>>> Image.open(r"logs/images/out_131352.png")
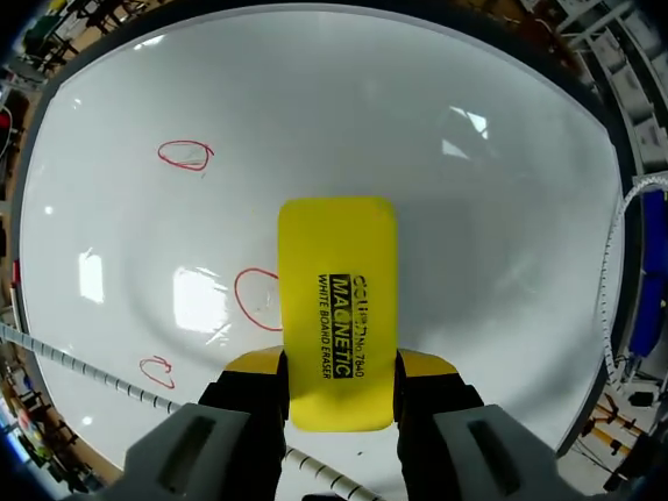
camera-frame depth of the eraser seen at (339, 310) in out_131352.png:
88 mm
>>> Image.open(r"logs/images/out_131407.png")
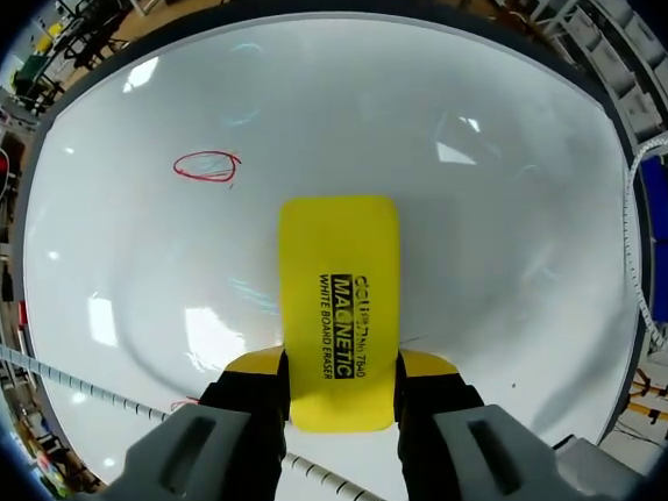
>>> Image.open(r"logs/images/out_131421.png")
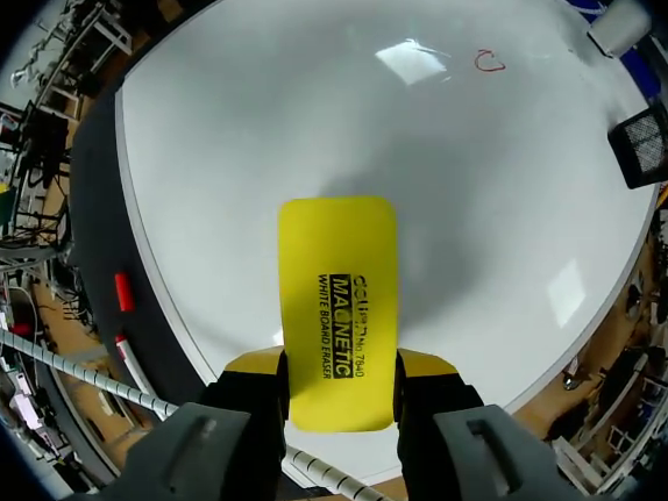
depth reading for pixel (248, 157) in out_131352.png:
135 mm
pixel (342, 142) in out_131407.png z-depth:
127 mm
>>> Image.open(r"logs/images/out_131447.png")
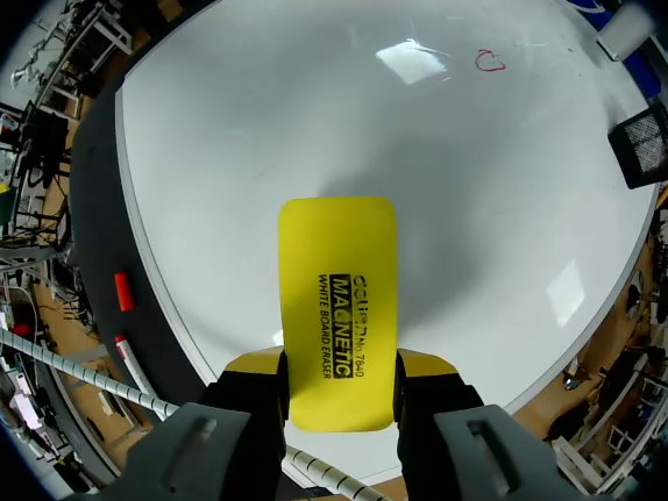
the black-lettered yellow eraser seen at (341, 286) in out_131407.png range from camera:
89 mm
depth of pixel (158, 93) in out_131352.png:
131 mm
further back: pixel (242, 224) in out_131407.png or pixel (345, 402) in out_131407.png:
pixel (242, 224) in out_131407.png
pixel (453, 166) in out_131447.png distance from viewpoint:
143 mm
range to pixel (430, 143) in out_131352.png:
138 mm
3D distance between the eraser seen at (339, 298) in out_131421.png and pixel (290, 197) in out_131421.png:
92 mm
